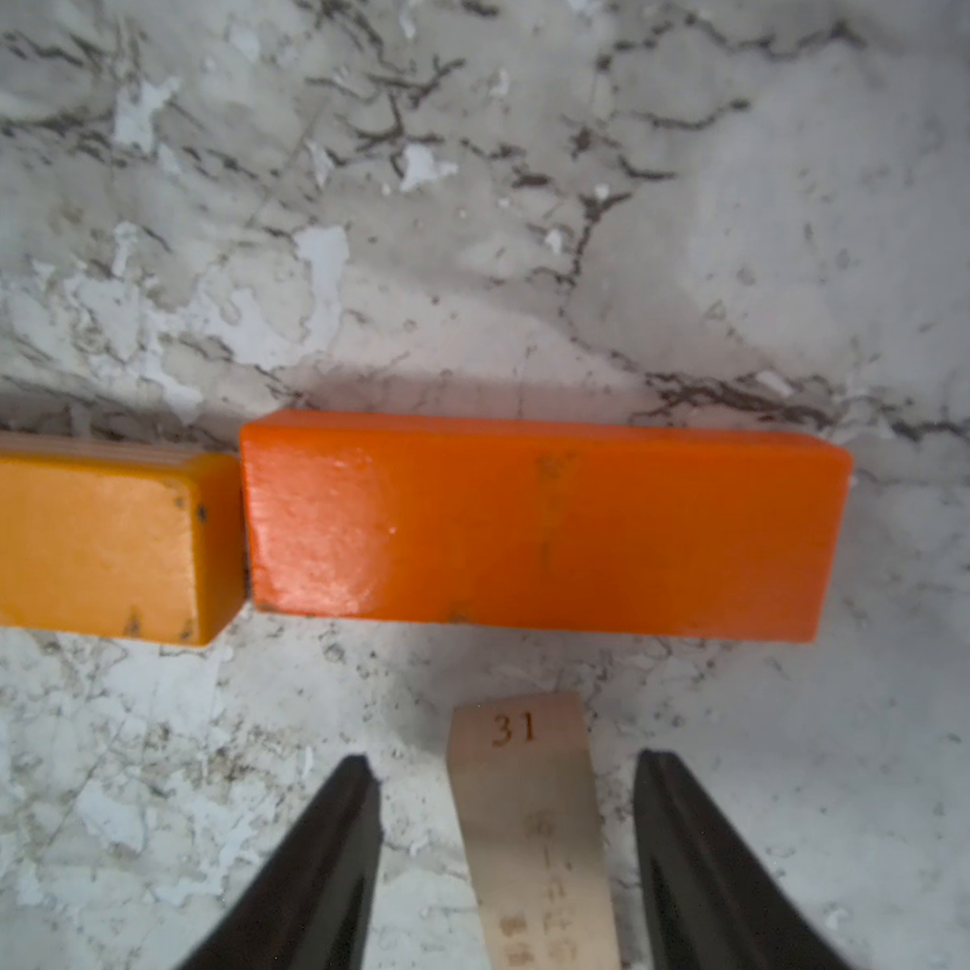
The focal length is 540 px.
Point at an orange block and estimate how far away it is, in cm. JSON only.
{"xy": [440, 520], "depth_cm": 8.2}
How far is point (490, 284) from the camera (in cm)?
8.7
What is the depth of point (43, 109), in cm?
8.2
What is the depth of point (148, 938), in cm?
12.6
